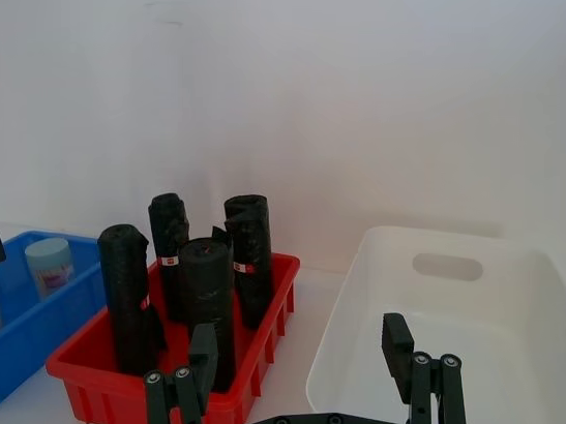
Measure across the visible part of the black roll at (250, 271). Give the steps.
Physical size ~ 16.0 cm
Endpoints: (245, 195), (254, 328)
Size in the image = sqrt((254 - 245)**2 + (328 - 195)**2) = 133 px
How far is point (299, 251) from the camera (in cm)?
62.8
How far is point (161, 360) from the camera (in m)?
0.447
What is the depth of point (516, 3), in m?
0.436
